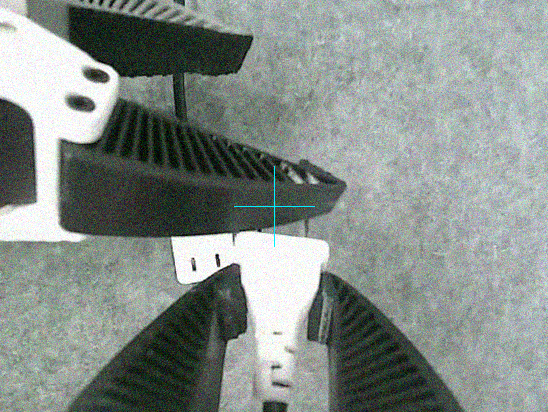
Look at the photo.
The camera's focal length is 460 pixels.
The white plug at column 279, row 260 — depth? About 12.4 cm.
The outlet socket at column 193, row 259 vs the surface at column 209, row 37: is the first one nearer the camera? No.
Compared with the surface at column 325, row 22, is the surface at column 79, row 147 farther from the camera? No.
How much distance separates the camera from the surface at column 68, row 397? About 24.6 cm.
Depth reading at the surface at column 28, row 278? About 23.9 cm.
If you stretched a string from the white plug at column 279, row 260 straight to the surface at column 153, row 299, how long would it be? About 14.7 cm.
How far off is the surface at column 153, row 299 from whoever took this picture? About 25.1 cm.
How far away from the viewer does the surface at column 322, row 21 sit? About 26.1 cm.
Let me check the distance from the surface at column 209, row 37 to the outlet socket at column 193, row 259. About 12.6 cm.
